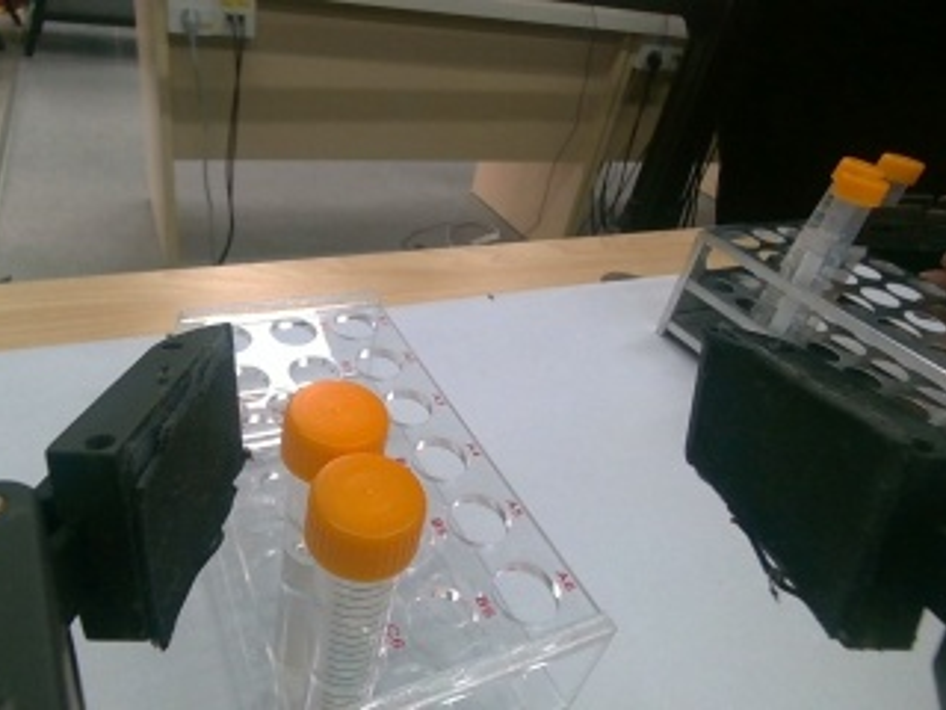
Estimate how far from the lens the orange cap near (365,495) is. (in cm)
It's roughly 11.0 cm from the lens.
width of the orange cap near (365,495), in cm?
Just about 1.9 cm.
